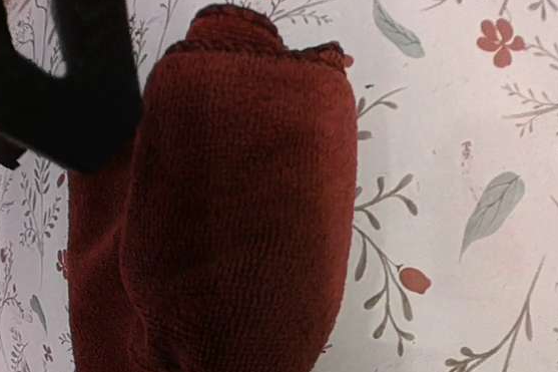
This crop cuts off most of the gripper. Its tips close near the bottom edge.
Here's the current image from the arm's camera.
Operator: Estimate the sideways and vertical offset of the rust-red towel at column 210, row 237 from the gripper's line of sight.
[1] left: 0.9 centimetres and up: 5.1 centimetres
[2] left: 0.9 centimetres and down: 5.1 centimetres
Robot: 1
